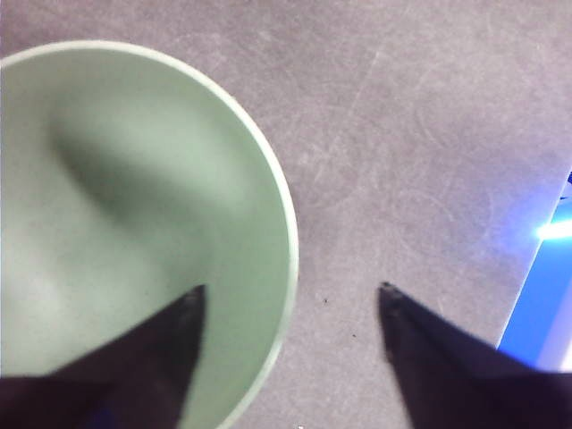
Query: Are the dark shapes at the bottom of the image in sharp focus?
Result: No, the dark shapes at the bottom are noticeably blurred.
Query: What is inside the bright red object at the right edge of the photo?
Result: The object at the right edge is blue, not red, and its contents cannot be seen.
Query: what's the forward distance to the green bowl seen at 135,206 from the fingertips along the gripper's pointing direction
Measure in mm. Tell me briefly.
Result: Estimated 109 mm.
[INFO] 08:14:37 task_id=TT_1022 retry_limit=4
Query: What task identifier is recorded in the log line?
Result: TT_1022
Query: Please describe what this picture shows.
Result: The picture shows a pale green, round dish with a light rim on a mottled grey-brown surface, with a shiny blue object at the right edge and blurred dark gripper fingers at the bottom.
